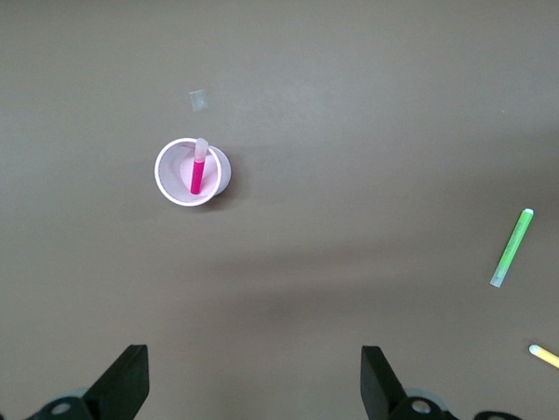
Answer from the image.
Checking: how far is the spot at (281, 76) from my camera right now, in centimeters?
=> Around 55.1 cm.
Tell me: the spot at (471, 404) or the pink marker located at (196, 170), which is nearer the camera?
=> The pink marker located at (196, 170).
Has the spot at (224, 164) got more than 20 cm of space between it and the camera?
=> Yes.
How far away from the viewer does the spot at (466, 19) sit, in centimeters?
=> Around 53.1 cm.
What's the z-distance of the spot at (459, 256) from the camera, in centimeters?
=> Around 57.1 cm.
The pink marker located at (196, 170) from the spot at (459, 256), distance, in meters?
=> Around 0.429 m.
